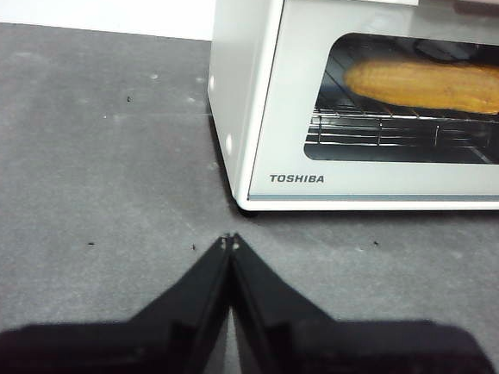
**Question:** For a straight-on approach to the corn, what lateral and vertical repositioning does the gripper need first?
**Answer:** Right: 155 mm / up: 30 mm.

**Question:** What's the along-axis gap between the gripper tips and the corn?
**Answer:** 157 mm.

